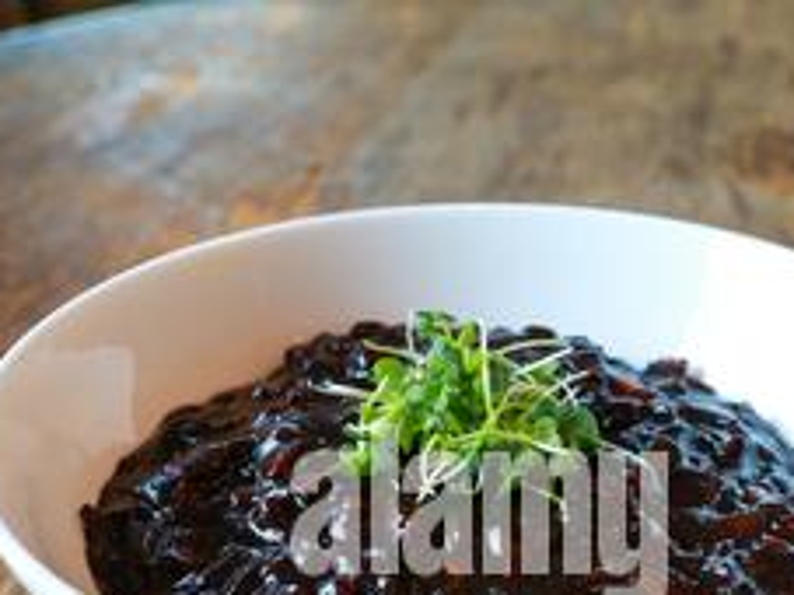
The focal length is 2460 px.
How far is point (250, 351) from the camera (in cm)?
59.6
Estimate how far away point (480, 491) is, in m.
0.501
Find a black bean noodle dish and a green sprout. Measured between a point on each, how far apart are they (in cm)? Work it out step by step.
Black bean noodle dish: at (445, 453), depth ≈ 50.4 cm
Green sprout: at (466, 404), depth ≈ 52.0 cm
Offset across the image ≈ 1.2 cm
Depth offset = 52.0 − 50.4 = 1.6 cm
Straight-line distance = √(offset across the image² + depth offset²) = √(1.2² + 1.6²) = 2.0 cm
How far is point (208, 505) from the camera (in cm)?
52.5
